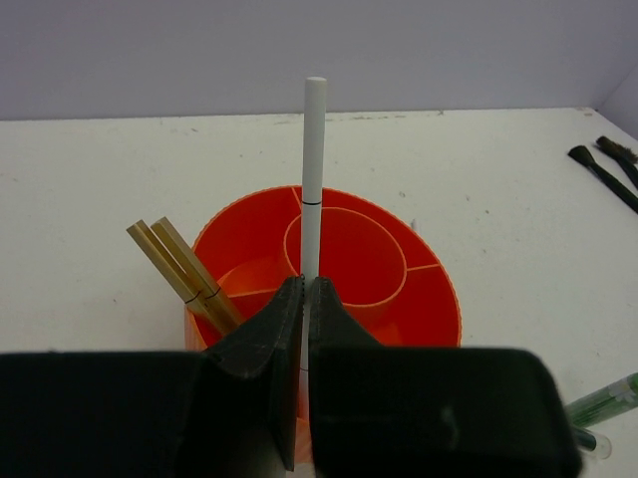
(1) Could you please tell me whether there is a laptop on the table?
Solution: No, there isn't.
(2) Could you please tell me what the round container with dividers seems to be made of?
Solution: It seems to be made of plastic.
(3) Estimate the distance between the camera and the orange tub at x=434, y=299.
Solution: 9.1 inches.
(4) Which is nearest the camera out of the spot at pixel x=35, y=163 and the thin white stick at x=313, y=169?
Solution: The thin white stick at x=313, y=169.
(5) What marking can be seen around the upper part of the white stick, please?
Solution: A thin dark ring
